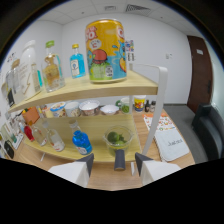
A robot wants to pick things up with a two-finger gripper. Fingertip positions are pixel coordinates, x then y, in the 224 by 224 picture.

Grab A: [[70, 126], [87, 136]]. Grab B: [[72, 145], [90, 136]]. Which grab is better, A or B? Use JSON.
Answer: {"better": "A", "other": "misses"}

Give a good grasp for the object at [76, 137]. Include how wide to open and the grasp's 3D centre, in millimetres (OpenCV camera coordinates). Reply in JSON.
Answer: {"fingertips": [[65, 137], [88, 128]], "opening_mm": 56, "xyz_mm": [-76, 44, 176]}

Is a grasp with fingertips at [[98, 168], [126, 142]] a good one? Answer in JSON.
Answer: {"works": false, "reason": "finger_hits_object"}

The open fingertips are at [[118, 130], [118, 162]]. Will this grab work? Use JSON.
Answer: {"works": false, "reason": "finger_hits_object"}

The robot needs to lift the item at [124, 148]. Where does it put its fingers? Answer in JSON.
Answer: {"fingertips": [[99, 143], [137, 151]]}

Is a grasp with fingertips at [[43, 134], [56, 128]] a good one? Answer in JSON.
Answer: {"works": true}

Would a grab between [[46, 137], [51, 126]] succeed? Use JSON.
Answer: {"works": true}

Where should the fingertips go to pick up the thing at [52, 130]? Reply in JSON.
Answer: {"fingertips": [[43, 137], [56, 127]]}

